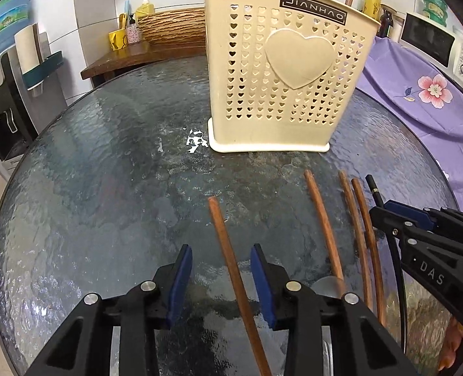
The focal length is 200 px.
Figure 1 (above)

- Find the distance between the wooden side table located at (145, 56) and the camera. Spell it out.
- fifty-one centimetres
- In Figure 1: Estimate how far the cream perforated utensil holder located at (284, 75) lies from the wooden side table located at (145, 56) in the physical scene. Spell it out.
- sixty-two centimetres
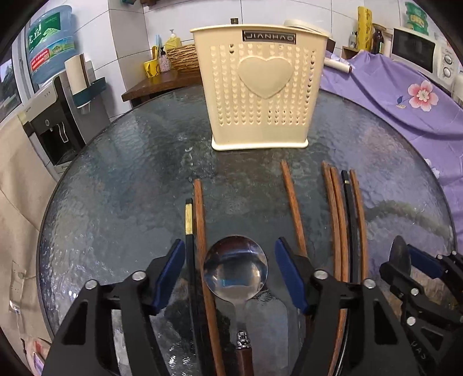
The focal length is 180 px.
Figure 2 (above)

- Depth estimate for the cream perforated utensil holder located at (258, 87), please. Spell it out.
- sixteen centimetres
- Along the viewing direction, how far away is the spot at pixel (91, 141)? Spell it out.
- thirty-two centimetres
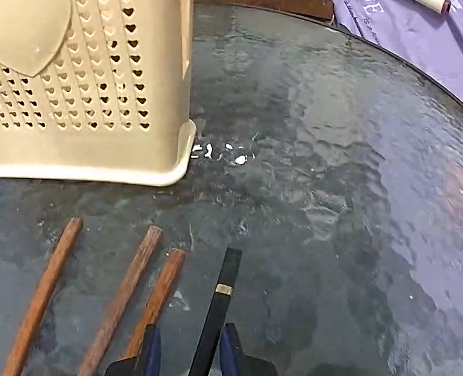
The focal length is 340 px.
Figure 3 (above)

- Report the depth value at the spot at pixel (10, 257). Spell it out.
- fourteen centimetres
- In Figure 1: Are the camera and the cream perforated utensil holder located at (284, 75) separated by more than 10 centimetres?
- yes
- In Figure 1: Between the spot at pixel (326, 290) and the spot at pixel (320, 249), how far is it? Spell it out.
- four centimetres
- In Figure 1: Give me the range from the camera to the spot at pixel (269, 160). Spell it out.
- nineteen centimetres
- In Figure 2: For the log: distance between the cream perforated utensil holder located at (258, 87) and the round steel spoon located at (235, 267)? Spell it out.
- seventeen centimetres
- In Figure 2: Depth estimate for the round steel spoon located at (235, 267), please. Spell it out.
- eleven centimetres
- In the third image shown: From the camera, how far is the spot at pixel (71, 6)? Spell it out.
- eleven centimetres
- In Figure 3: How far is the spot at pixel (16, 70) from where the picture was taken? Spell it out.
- thirteen centimetres
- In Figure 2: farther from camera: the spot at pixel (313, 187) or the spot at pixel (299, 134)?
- the spot at pixel (299, 134)
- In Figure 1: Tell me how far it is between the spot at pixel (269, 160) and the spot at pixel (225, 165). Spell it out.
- four centimetres
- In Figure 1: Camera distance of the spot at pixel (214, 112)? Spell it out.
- sixteen centimetres
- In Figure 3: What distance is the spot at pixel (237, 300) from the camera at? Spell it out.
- fourteen centimetres
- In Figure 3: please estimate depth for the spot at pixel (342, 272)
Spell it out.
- fifteen centimetres
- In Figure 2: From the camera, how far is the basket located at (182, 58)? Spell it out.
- fifty-six centimetres
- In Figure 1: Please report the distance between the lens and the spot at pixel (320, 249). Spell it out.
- thirteen centimetres
